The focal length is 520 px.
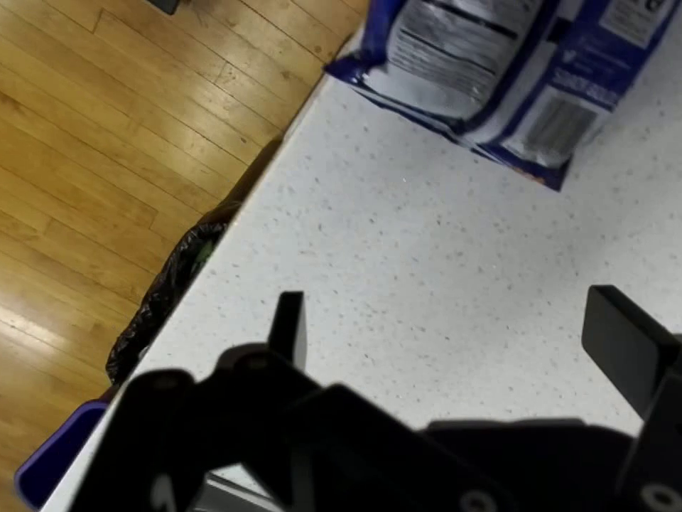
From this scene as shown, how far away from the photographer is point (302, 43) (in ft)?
3.56

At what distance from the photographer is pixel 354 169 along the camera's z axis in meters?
0.27

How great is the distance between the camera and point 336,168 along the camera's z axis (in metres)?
0.27

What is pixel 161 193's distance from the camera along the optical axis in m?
1.29

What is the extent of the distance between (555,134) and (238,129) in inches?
41.00

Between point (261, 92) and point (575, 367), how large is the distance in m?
0.98

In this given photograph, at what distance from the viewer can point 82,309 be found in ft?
4.89

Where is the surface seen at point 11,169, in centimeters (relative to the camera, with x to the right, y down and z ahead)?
(-80.7, -21.2, 127.9)

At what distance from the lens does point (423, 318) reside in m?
0.32

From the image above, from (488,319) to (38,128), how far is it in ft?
4.11

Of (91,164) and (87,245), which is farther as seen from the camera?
(87,245)

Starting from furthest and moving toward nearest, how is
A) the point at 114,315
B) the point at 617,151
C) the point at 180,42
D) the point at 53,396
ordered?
the point at 53,396, the point at 114,315, the point at 180,42, the point at 617,151

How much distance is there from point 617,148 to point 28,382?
1.85m

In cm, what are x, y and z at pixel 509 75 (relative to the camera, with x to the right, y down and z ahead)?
(6.9, -7.4, 21.0)

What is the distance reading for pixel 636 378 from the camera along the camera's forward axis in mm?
127

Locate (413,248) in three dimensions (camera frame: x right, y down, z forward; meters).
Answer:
(0.041, -0.004, 0.294)

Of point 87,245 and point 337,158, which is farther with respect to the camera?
point 87,245

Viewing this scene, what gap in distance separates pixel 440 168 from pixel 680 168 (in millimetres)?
121

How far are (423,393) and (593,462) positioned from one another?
0.893ft

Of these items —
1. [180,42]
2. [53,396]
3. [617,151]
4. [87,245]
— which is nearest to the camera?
[617,151]

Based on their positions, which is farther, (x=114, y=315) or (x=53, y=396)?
(x=53, y=396)

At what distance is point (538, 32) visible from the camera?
0.20 metres

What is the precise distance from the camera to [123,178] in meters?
1.27
